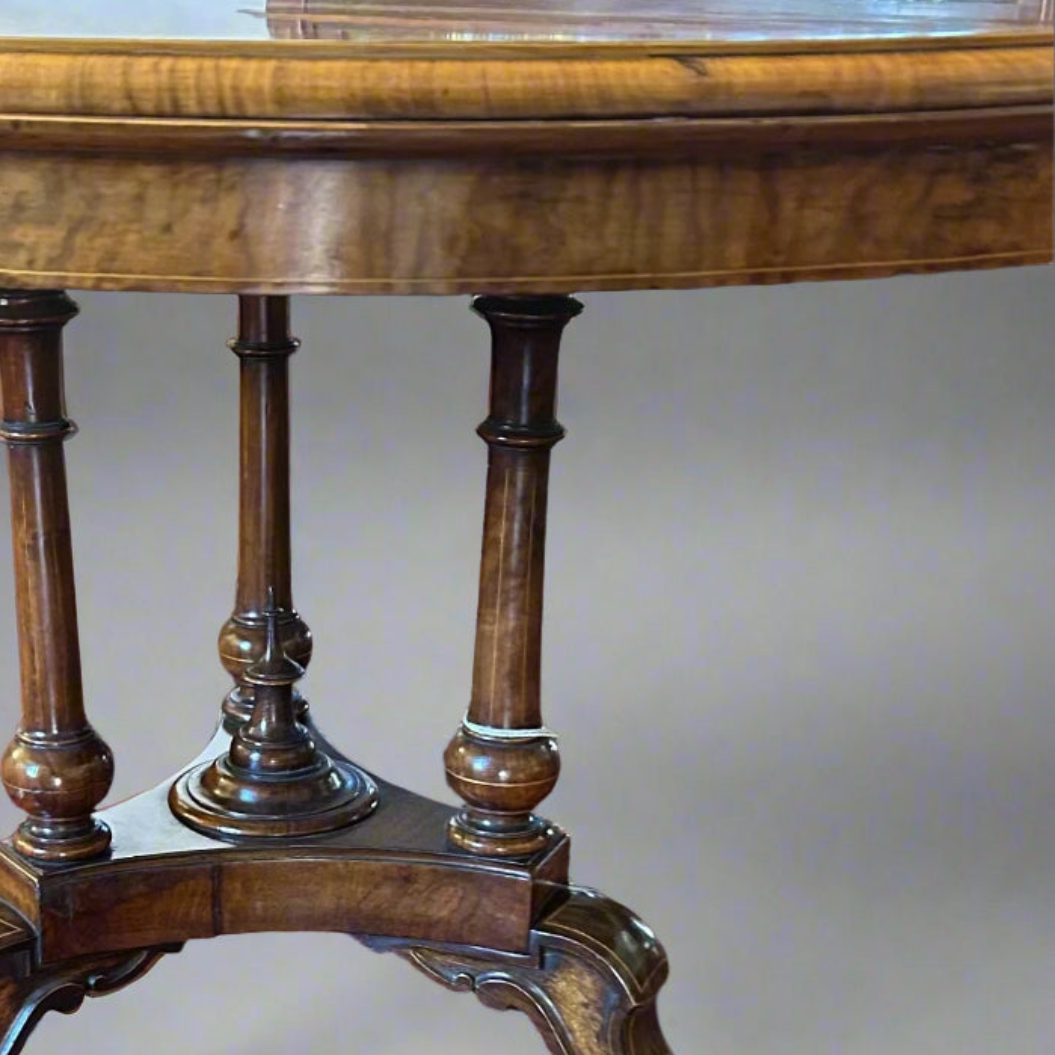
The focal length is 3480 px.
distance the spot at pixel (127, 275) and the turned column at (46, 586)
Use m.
0.41 metres

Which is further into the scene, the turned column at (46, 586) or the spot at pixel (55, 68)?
The turned column at (46, 586)

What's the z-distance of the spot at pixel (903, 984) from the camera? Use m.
2.32 metres

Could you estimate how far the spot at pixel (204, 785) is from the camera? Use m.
2.09 metres

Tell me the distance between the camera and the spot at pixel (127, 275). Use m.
1.53 metres

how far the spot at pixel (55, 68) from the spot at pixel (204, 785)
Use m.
0.68 metres

